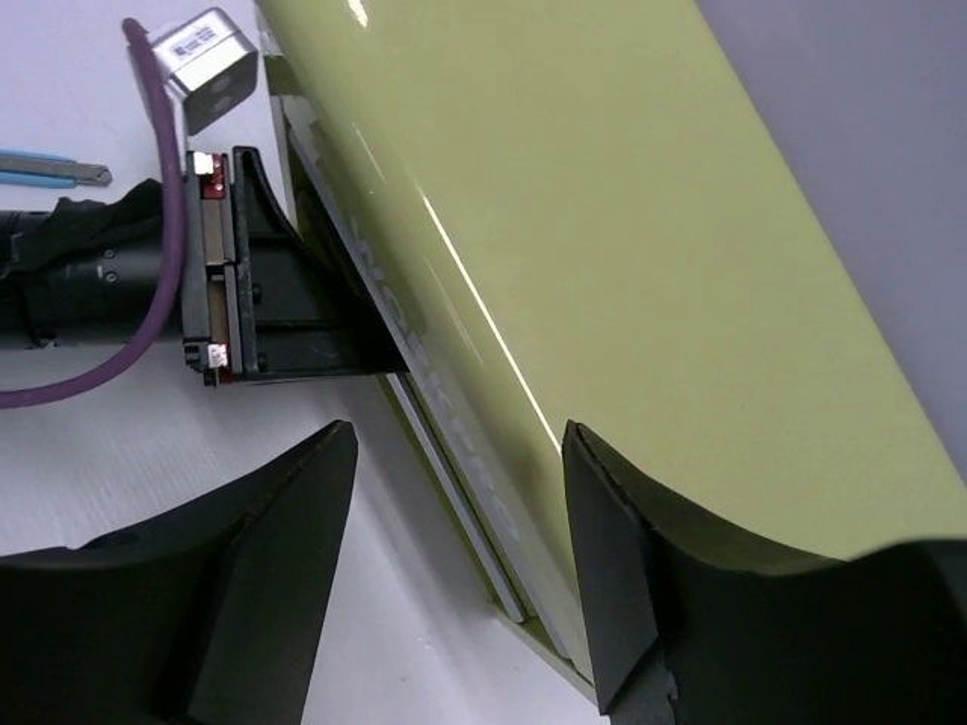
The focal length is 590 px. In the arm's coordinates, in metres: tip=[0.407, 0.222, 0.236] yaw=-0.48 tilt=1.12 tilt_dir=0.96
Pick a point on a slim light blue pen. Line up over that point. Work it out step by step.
Slim light blue pen: at (46, 163)
Going straight down, the gripper lands at: (383, 473)
Error right in the picture ≈ -0.201 m
Error up in the picture ≈ 0.172 m
Picture right, in the arm's axes = (cos(yaw), sin(yaw)) = (cos(-0.48), sin(-0.48)) = (0.887, -0.462)
Picture up, in the arm's axes = (-sin(yaw), cos(yaw)) = (0.462, 0.887)
Move = error right × picture right + error up × picture up = -0.201 × (0.887, -0.462) + 0.172 × (0.462, 0.887) = (-0.099, 0.245) m
New position = tip + move = (0.407, 0.222) + (-0.099, 0.245) = (0.308, 0.467) m
Distance to move = √((-0.099)² + 0.245²) = 0.264 m
Lined up to begin with (within 0.02 m)? 0.264 ≥ 0.02, so no
